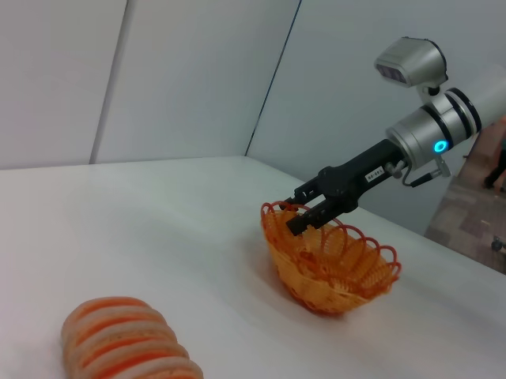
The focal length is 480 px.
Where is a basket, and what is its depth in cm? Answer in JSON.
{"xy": [332, 264], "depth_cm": 48.9}
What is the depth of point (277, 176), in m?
0.87
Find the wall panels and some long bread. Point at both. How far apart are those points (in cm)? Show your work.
Wall panels: at (198, 70), depth ≈ 70.4 cm
Long bread: at (126, 343), depth ≈ 24.5 cm
Offset across the image ≈ 25.4 cm
Depth offset = 70.4 - 24.5 = 45.9 cm
Distance = √(offset across the image² + depth offset²) = √(25.4² + 45.9²) = 52.5 cm
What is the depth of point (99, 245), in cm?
40.8
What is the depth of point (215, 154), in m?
0.85
